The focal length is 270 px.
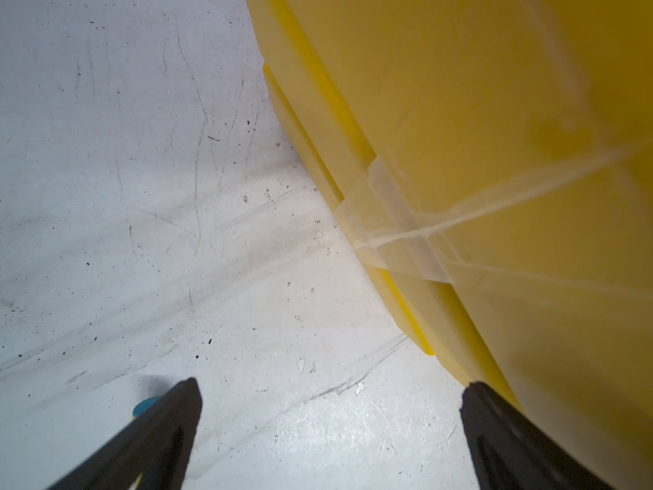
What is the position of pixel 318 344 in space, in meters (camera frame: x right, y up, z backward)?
(-0.006, -0.081, -0.243)

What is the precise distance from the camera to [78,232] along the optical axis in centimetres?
23.3

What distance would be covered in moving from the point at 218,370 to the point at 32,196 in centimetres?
20.1

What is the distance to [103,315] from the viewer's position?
234 millimetres

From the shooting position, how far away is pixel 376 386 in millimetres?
246

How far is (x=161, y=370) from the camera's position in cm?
23.6

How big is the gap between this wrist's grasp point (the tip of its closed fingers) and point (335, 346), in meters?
0.152

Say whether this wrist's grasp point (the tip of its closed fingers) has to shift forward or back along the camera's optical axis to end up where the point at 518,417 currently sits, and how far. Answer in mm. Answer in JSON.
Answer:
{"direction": "back", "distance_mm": 19}

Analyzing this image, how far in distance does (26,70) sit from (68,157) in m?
0.074

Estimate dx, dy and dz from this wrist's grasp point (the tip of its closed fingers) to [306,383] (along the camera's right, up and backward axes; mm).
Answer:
(-20, -64, -147)

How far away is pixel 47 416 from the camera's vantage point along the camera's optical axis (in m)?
0.231

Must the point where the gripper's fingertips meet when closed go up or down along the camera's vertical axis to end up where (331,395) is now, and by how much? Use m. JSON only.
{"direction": "down", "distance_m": 0.074}

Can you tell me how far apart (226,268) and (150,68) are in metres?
0.171

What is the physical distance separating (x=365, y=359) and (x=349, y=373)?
18mm

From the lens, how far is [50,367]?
231 mm

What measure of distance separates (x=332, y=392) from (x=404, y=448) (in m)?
0.081

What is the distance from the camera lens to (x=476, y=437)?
0.303ft

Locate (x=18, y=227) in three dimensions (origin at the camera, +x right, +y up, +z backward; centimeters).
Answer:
(-24.8, 1.4, -23.1)

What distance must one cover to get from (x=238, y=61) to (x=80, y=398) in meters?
0.295

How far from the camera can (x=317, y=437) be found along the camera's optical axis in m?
0.243

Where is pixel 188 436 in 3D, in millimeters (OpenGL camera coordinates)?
(-43, -56, -89)

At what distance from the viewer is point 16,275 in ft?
0.756
